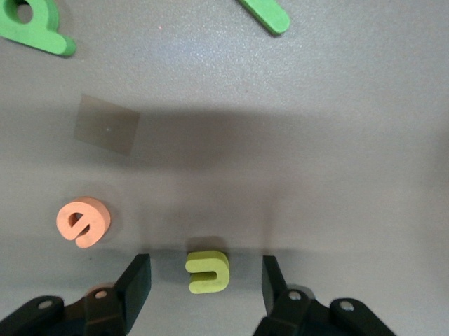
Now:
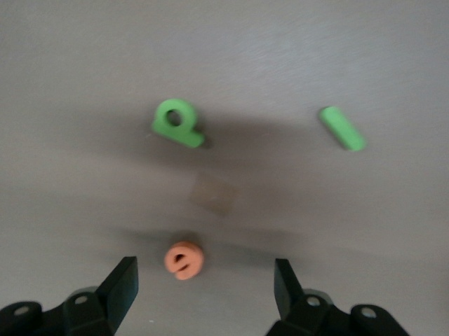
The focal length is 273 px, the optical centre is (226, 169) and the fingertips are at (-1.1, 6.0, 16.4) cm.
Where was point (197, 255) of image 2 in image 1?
[100, 212]
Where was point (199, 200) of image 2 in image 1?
[89, 136]
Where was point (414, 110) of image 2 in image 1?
out of view
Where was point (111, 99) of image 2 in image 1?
out of view
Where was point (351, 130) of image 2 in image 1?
[268, 2]
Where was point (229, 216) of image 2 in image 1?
[134, 154]
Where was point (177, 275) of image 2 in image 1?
[76, 242]
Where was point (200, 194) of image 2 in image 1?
[89, 128]
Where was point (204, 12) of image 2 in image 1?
out of view
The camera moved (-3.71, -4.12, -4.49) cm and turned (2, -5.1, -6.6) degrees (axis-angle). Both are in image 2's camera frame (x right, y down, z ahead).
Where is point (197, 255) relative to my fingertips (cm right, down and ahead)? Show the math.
Same point in image 1: (100, 212)
Lens distortion: small
Corrected for the turn = (100, 212) rotated by (-2, 5.1, 6.6) degrees = (123, 207)
Shift in x = 123 - 197 = -74 px
Pixels from centre = 123 - 226 = -103 px
Depth = (focal length · move right - pixels from centre · move ahead) / shift = (273 · (-3.71) - (-103) · (-4.49)) / (-74) = (-1012.83 - 462.47) / (-74) = -1475.3 / (-74) = 19.9 cm
Right of the camera = (x - centre x) · depth / focal length = (197 - 226) · 19.9 / 273 = -2.1 cm
Down from the camera = (y - centre y) · depth / focal length = (255 - 169) · 19.9 / 273 = 6.3 cm
From the fingertips = (right, down, depth) - fingertips = (-2.1, 6.3, 19.9) - (-1.1, 6.0, 16.4) = (-1.0, 0.3, 3.5) cm
Between the fingers? no
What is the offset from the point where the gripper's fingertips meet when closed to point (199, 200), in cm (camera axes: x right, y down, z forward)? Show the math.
Same point in image 1: (89, 136)
Lens distortion: small
Corrected for the turn = (89, 136) rotated by (-2, 5.1, 6.6) degrees = (123, 133)
Shift in x = 123 - 199 = -76 px
Pixels from centre = 123 - 226 = -103 px
Depth = (focal length · move right - pixels from centre · move ahead) / shift = (273 · (-3.71) - (-103) · (-4.49)) / (-76) = (-1012.83 - 462.47) / (-76) = -1475.3 / (-76) = 19.4 cm
Right of the camera = (x - centre x) · depth / focal length = (199 - 226) · 19.4 / 273 = -1.9 cm
Down from the camera = (y - centre y) · depth / focal length = (200 - 169) · 19.4 / 273 = 2.2 cm
From the fingertips = (right, down, depth) - fingertips = (-1.9, 2.2, 19.4) - (-1.1, 6.0, 16.4) = (-0.8, -3.8, 3.0) cm
Between the fingers? no
